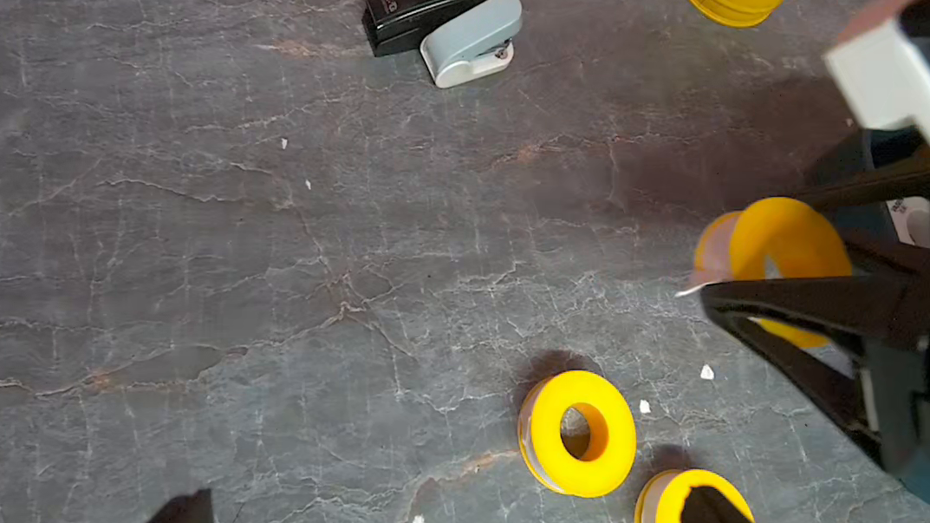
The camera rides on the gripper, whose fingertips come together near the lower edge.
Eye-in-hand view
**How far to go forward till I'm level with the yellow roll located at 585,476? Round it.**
Approximately 14 cm.

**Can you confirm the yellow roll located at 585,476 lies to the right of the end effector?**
Yes.

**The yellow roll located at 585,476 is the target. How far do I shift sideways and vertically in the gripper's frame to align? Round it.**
Right by 7 cm and down by 17 cm.

